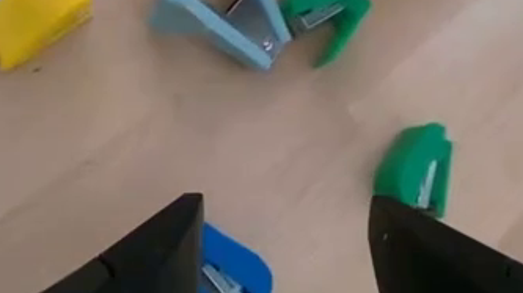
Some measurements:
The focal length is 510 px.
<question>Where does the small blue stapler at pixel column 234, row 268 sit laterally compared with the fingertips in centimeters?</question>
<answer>Left 1.4 centimeters.</answer>
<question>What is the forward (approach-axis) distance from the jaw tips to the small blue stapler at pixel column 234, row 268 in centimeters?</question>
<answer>Approximately 5.3 centimeters.</answer>
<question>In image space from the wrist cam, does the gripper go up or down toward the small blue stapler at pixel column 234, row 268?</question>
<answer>Down.</answer>
